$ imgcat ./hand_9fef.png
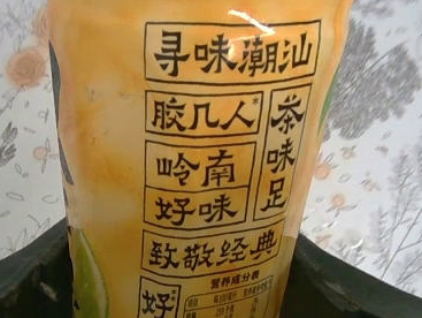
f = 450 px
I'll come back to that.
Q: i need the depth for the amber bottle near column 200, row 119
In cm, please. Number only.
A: 7.2
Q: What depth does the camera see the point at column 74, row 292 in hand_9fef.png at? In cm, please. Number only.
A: 10.0
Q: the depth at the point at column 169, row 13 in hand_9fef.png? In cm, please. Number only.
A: 6.7
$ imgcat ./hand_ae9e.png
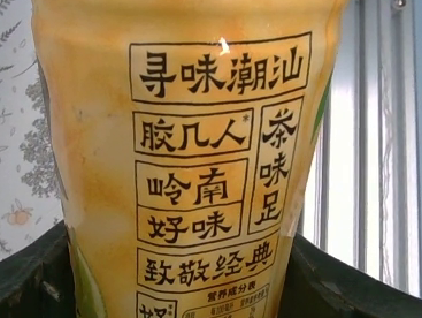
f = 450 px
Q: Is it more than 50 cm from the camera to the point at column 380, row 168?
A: No
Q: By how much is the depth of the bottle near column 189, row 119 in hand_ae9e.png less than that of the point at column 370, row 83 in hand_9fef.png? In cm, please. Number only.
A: 29.5
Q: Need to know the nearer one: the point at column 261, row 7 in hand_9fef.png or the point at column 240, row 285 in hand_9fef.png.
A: point at column 261, row 7 in hand_9fef.png
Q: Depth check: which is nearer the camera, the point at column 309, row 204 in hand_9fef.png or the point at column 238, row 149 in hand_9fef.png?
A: point at column 238, row 149 in hand_9fef.png
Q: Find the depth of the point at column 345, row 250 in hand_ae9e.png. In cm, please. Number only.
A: 35.1
